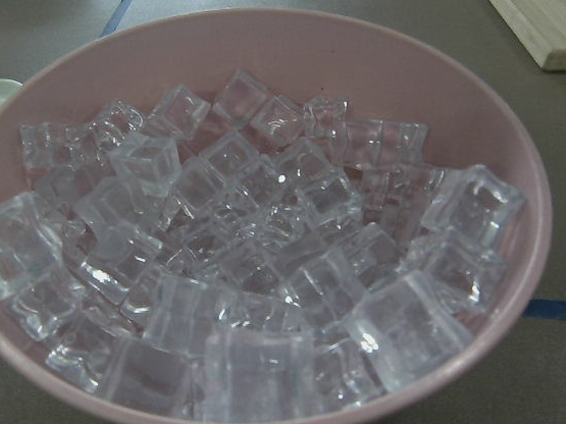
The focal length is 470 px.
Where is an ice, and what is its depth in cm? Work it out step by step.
Position in the image: (258, 372)
Edges: (205, 375), (312, 375)
Span in the image = 312 − 205 = 107 px
Real span ≈ 2.9 cm
Depth = focal length × real span ÷ span in the image = 470 × 2.9 ÷ 107 = 12.7 cm
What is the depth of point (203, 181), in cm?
21.9
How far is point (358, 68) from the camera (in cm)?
23.4
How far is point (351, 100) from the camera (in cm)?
24.2
